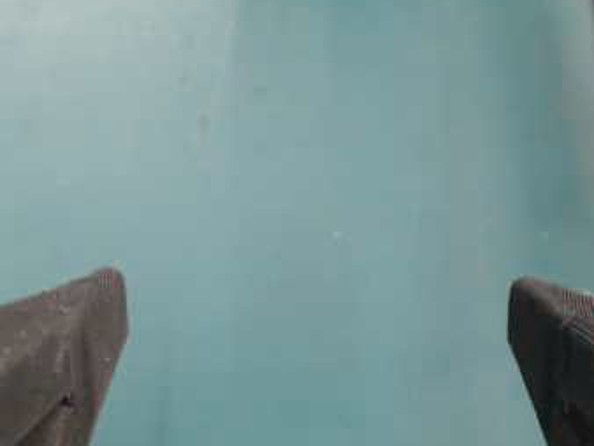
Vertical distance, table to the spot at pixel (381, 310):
0.0 centimeters.
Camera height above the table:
23.3 centimeters.
